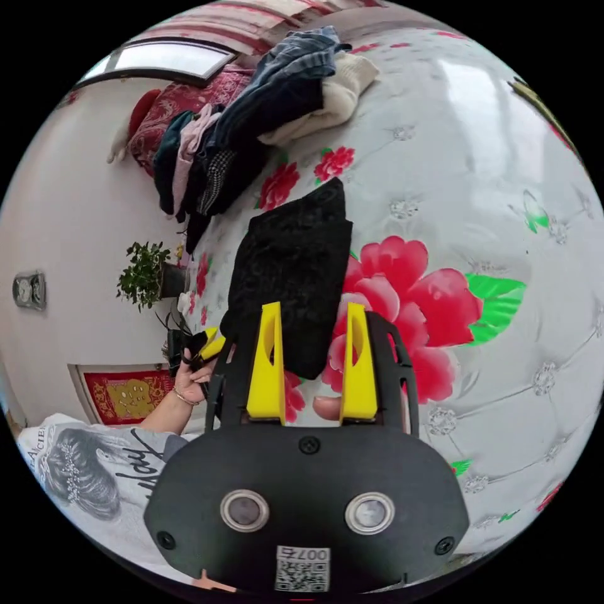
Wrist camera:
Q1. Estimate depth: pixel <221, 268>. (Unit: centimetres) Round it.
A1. Pixel <221, 268> sits about 50 centimeters away.

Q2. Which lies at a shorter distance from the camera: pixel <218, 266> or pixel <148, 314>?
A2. Pixel <218, 266> is the nearer one.

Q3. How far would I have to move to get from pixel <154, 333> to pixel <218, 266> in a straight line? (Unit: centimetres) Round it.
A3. Approximately 110 centimeters.

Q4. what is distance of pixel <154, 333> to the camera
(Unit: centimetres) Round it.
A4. Approximately 109 centimeters.

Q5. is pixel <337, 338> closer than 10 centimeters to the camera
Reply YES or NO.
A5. NO.

